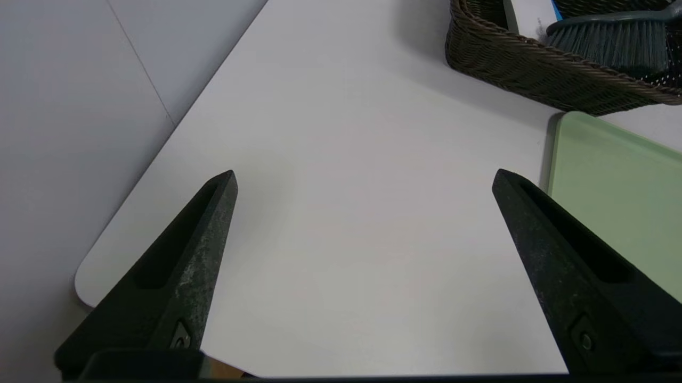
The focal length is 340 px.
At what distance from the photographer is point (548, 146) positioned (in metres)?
0.44

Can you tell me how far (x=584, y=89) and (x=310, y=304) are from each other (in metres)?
0.41

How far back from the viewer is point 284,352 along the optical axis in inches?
12.40

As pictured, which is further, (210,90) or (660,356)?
(210,90)

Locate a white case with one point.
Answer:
(527, 14)

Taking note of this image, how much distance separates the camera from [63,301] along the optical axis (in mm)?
331

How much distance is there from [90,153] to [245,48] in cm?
23.3

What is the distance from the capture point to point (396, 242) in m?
0.37

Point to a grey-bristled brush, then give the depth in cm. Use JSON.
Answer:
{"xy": [607, 40], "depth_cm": 40.6}

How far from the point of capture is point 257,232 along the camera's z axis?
0.35 m

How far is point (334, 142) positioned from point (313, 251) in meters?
0.13

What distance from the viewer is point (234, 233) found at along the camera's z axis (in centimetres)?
35.1

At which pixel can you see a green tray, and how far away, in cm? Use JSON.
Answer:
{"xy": [612, 180], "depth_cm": 43.0}

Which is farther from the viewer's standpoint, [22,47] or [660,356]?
[22,47]

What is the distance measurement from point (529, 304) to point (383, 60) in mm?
343

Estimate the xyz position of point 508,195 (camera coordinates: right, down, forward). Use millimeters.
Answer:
(57, 2, 114)

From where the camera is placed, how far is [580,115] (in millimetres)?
455

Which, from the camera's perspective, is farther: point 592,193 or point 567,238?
point 592,193

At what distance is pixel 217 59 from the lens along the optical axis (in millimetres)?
433

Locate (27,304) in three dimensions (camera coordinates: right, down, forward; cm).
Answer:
(-26.6, 9.9, 29.3)
